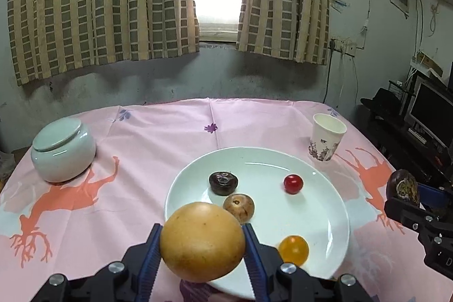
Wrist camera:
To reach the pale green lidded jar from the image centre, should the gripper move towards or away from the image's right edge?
away from

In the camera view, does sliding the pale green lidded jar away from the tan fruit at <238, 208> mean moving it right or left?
left

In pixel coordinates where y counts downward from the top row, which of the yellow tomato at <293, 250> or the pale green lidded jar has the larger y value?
the yellow tomato

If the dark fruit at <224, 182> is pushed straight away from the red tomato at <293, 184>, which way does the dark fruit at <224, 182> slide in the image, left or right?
left

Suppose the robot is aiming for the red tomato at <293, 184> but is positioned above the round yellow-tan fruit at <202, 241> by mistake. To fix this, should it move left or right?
right

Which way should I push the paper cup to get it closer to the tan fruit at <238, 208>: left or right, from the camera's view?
left

